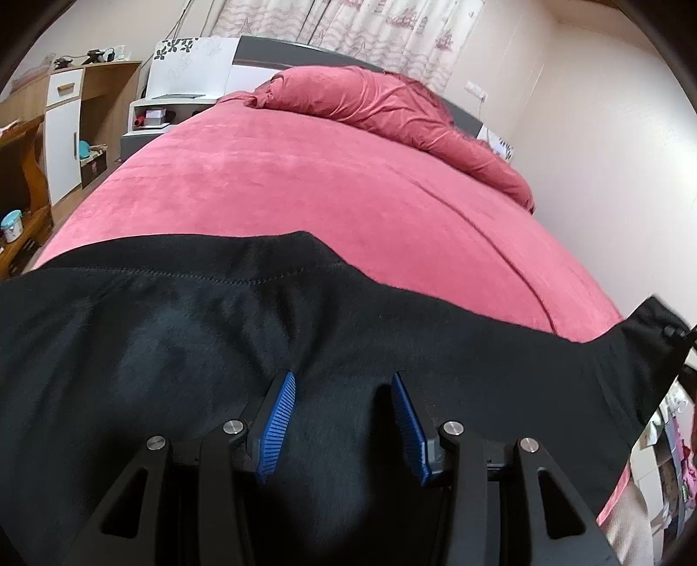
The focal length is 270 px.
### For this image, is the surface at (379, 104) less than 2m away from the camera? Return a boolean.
True

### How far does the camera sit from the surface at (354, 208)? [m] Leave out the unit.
0.276

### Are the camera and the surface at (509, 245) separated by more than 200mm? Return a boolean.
True

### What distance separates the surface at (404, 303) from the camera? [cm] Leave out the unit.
14.9

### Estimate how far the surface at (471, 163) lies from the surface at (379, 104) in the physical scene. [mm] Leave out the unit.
537

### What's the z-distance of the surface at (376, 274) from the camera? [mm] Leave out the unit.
203

